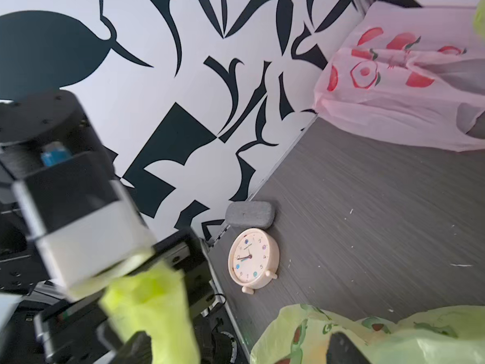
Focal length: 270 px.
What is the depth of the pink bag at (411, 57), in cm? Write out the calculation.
True size ≈ 26.9 cm
Endpoints: (401, 143), (418, 8)
Apparent size = √((418 - 401)² + (143 - 8)²) = 136 px
Distance = focal length × true size / apparent size = 270 × 26.9 / 136 = 53.4 cm
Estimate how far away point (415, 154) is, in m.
0.494
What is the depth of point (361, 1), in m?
0.655
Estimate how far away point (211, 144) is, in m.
0.686
